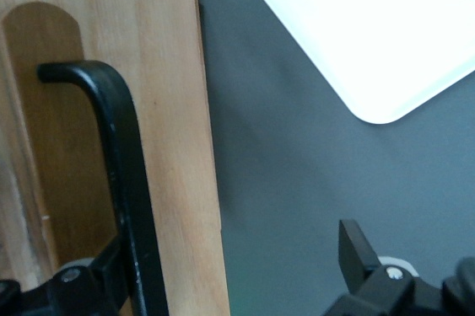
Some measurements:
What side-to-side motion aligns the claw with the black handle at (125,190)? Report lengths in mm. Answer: left 37
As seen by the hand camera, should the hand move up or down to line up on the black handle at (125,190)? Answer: up
